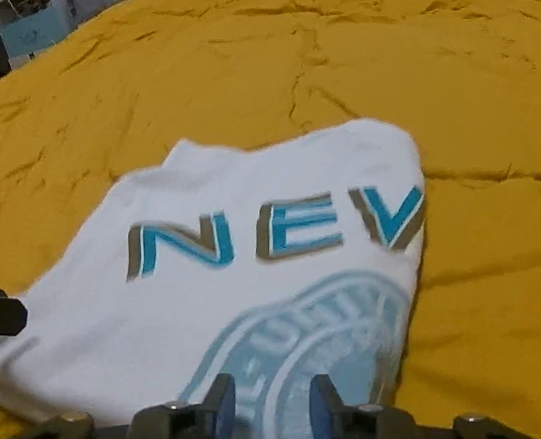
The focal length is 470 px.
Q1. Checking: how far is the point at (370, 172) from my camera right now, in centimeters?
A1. 33.6 cm

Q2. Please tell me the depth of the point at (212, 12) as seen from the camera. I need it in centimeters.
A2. 116.4 cm

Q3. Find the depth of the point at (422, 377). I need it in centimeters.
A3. 21.3 cm

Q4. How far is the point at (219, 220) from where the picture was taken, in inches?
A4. 12.8 in

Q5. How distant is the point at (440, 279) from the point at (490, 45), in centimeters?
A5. 56.7 cm

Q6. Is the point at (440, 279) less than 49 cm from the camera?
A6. Yes

